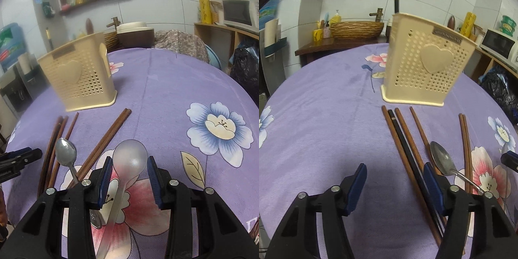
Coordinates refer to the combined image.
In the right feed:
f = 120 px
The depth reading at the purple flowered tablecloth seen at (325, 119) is seven inches.
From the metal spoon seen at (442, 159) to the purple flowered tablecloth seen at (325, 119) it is seven inches.
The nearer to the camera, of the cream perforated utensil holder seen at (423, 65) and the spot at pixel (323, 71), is the cream perforated utensil holder seen at (423, 65).
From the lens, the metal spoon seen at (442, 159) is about six inches away.
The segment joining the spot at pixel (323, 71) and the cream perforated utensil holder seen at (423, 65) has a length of ten inches.
